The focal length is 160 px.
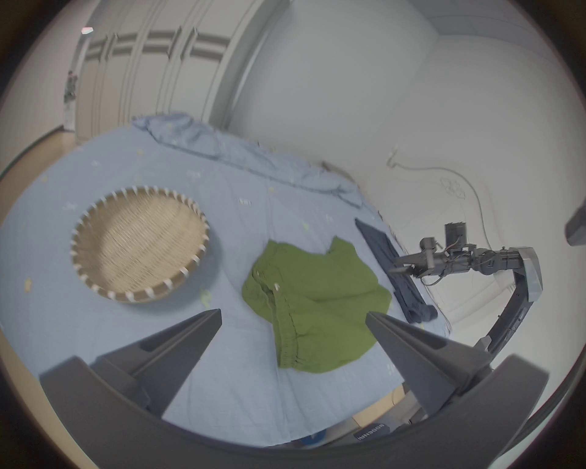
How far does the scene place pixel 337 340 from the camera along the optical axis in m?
0.27

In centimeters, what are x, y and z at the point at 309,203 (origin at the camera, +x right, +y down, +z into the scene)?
(7.6, -14.9, 75.0)

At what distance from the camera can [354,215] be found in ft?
3.08

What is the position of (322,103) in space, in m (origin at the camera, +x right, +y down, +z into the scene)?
(0.294, -1.346, 1.329)

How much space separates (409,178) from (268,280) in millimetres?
1329

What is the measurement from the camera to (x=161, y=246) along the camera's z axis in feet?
0.91

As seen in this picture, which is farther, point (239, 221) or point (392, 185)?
point (392, 185)

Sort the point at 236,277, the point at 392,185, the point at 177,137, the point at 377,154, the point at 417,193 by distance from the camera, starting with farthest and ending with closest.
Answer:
the point at 377,154 → the point at 392,185 → the point at 417,193 → the point at 177,137 → the point at 236,277

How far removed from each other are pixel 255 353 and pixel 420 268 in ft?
1.32

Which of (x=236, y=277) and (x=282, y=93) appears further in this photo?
(x=282, y=93)

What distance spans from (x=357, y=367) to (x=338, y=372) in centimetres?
6.4

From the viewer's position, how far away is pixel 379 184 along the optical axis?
1.33 metres

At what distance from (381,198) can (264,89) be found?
1.52 m

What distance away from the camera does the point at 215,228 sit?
1.270ft

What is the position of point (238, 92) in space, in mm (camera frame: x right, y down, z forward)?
(-529, -1352, 1142)

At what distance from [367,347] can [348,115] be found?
6.489ft

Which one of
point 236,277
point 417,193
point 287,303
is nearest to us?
point 287,303

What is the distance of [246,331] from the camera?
0.846ft

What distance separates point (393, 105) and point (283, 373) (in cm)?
237.4

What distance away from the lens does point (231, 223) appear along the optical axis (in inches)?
16.88

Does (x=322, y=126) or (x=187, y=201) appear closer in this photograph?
(x=187, y=201)

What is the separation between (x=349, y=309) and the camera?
0.39 meters

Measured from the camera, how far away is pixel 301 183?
83.9 centimetres
